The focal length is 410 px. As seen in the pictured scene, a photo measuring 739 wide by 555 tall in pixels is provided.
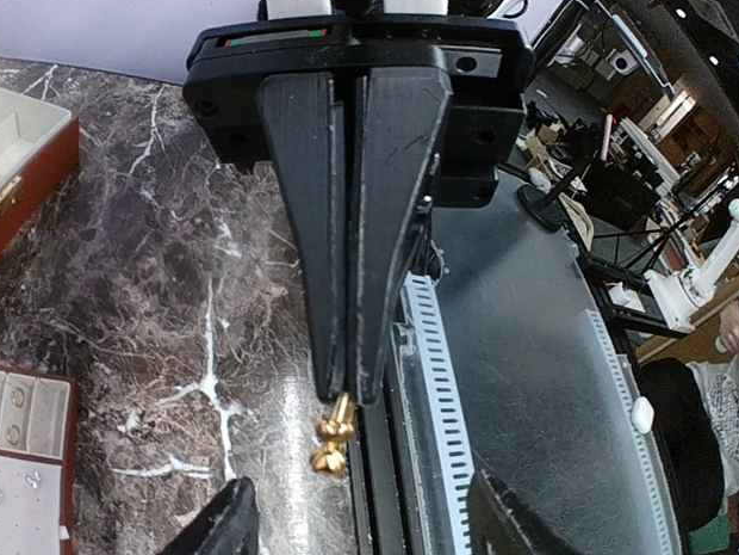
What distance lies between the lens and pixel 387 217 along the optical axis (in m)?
0.09

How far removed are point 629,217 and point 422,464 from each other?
12.245 feet

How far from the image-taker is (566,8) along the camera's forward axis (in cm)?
48.9

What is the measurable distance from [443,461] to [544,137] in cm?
319.4

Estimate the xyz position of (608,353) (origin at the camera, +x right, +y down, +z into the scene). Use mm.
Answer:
(394, 124, 588)

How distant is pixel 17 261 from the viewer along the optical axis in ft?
0.84

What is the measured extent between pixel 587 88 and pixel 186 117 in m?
5.06

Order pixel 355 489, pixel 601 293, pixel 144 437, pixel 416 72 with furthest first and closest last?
pixel 601 293 → pixel 355 489 → pixel 144 437 → pixel 416 72

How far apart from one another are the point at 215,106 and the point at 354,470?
0.936ft

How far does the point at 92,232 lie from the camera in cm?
31.0

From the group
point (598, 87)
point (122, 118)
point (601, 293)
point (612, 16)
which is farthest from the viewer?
point (598, 87)

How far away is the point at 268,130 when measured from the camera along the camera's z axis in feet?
0.30

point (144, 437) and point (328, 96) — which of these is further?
point (144, 437)

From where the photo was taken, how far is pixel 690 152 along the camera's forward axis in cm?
355.6

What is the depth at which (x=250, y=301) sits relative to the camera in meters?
0.35

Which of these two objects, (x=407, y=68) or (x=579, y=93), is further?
(x=579, y=93)

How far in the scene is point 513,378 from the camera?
0.45 meters

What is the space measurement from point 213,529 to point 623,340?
0.76m

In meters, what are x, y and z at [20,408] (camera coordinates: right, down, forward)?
(-0.229, 0.087, 0.191)

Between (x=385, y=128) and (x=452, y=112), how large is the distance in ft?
0.12

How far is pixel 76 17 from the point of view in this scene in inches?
16.35

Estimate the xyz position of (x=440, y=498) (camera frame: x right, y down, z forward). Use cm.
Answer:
(6.2, 18.9, 31.5)

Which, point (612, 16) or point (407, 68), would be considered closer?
point (407, 68)
